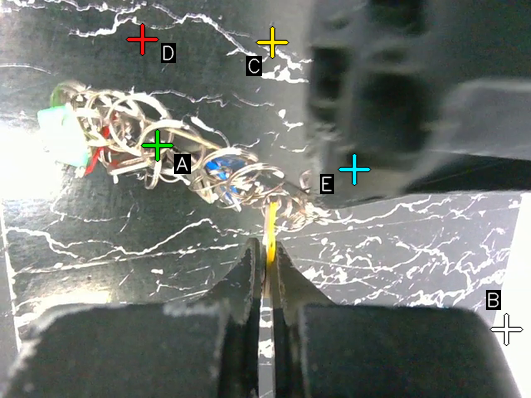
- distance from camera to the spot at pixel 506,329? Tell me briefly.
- Looks like 597 millimeters.
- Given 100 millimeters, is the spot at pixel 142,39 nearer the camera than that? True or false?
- false
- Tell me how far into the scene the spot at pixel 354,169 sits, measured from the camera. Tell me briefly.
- 93 millimeters or so.
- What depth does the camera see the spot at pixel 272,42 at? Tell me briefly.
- Roughly 258 millimeters.
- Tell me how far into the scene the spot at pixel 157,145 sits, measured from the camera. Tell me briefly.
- Roughly 230 millimeters.
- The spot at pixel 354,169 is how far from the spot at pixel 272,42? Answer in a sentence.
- It's about 204 millimeters.
